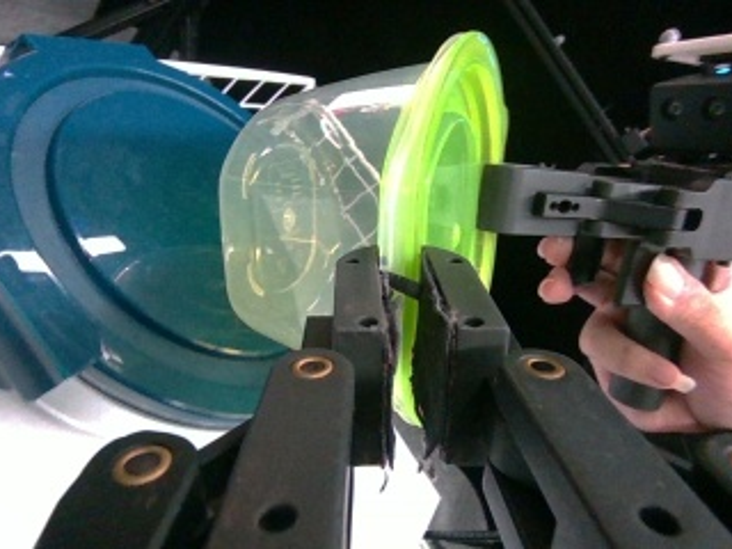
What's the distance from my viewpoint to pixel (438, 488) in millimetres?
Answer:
Roughly 625 millimetres.
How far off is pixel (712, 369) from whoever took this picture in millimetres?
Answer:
Roughly 226 millimetres.
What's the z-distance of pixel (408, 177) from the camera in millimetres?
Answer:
Roughly 105 millimetres.
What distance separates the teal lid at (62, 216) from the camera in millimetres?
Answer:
Roughly 129 millimetres.
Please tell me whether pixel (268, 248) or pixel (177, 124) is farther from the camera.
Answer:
Pixel (177, 124).
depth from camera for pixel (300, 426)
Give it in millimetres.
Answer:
Roughly 59 millimetres.
